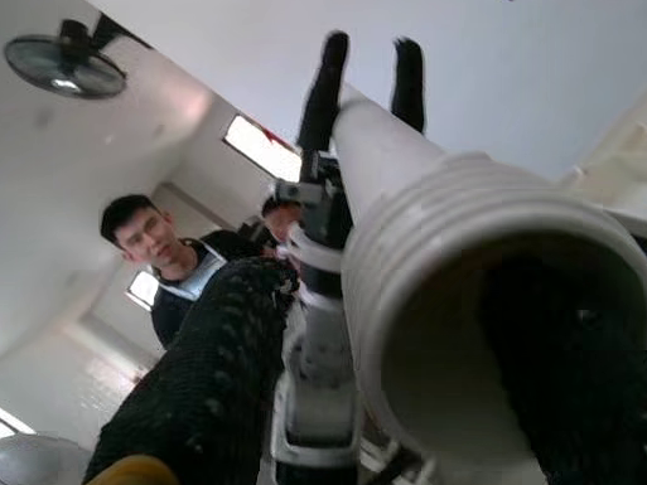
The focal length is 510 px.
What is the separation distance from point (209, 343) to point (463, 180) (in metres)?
0.05

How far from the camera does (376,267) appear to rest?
79 millimetres

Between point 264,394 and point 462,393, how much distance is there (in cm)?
3.7

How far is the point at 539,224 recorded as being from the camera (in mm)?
72

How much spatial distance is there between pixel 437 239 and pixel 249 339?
31mm

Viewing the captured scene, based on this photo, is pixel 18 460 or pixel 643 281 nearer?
pixel 643 281

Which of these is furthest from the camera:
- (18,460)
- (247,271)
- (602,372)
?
(18,460)

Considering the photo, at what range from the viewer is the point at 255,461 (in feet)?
0.24

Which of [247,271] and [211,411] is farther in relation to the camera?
[247,271]

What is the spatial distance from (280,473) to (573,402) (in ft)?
1.14

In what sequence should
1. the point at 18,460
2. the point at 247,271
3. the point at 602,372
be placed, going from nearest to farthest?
the point at 602,372, the point at 247,271, the point at 18,460

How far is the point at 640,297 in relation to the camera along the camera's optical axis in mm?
78

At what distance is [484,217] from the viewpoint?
0.235 feet

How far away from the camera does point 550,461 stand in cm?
7.1

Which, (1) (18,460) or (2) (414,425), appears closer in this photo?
(2) (414,425)

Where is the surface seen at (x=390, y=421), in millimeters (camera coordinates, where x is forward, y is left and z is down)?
(83, -11, 29)

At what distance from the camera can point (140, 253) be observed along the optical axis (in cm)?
126.5

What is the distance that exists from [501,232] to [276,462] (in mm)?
349

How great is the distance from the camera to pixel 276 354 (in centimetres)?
8.4

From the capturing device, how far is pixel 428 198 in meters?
0.08

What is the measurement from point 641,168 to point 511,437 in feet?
1.28

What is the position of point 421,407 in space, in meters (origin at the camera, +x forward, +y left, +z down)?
(0.087, -0.017, 0.029)

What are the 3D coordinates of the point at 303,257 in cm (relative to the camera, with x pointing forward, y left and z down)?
(33.6, 1.4, 1.0)
